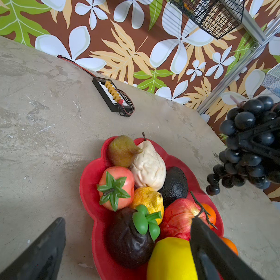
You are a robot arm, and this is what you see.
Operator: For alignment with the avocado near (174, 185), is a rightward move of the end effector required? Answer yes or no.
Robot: yes
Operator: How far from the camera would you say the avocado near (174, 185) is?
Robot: 28.2 cm
